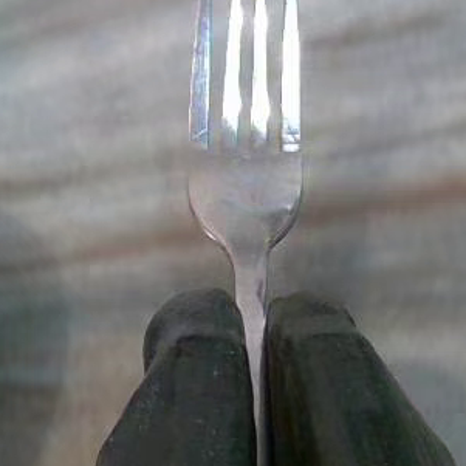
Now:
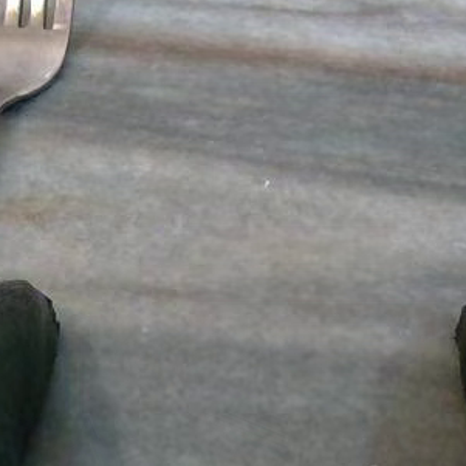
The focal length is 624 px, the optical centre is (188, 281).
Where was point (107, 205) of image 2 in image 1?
hidden
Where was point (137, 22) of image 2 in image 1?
[335, 183]
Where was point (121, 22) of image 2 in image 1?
[320, 187]
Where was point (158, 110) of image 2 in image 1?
[399, 279]
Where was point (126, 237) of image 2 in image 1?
hidden
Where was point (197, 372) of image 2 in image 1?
out of view
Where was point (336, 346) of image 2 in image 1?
out of view
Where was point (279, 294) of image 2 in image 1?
out of view
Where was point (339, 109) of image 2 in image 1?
out of view
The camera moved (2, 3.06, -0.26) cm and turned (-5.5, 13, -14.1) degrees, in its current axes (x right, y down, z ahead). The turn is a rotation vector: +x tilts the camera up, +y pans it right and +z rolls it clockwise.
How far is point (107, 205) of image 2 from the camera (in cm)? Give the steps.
In image 1: hidden, so can't triangulate
Depth by eye ≈ 11.8 cm
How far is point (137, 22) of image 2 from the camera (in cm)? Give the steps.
In image 1: (335, 183)
Lens distortion: small
Corrected for the turn = (335, 183) rotated by (5.5, -13, 14.1) degrees = (220, 146)
Parallax in y = 146 − 22 = 124 px
Pixels from centre = 146 − 281 = -135 px
Depth = (focal length × move down − pixels from centre × move ahead) / parallax = (624 × 3.06 − (-135) × (-0.26)) / 124 = (1909.44 − 35.1) / 124 = 1874.34 / 124 = 15.1 cm
